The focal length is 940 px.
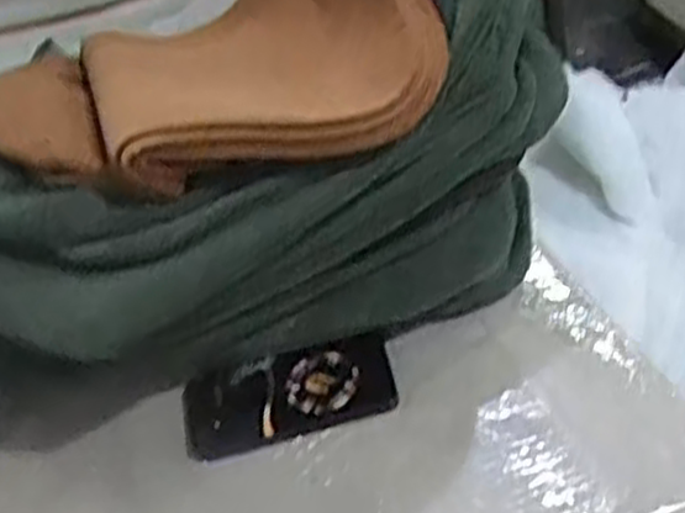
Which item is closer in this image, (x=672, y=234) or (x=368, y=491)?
(x=368, y=491)

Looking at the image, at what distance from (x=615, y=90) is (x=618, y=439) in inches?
33.26

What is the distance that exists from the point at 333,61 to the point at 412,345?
23.9 cm

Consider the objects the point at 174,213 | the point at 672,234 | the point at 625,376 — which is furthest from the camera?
the point at 672,234

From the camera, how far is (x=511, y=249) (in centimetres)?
80.6

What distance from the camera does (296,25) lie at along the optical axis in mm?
733

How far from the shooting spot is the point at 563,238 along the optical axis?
1.383 metres

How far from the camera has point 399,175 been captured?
695mm

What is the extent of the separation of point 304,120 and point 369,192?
75 millimetres

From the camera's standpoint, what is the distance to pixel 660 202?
1.388 metres

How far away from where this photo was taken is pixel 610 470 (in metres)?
0.673

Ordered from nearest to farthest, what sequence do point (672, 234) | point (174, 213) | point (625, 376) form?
1. point (174, 213)
2. point (625, 376)
3. point (672, 234)

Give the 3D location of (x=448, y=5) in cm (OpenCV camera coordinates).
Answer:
(8.1, -19.3, 71.8)

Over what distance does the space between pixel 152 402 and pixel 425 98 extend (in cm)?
33.6

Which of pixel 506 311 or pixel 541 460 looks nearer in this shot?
pixel 541 460

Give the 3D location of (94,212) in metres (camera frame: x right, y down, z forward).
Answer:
(-0.170, -0.030, 0.660)

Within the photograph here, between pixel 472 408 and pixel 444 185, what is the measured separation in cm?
17.9

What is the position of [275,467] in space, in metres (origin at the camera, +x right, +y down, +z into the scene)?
(-0.050, 0.158, 0.714)

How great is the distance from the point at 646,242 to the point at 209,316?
862mm

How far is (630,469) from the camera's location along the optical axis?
0.673 metres

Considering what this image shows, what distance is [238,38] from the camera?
0.735m

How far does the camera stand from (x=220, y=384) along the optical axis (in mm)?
782

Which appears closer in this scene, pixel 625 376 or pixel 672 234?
pixel 625 376
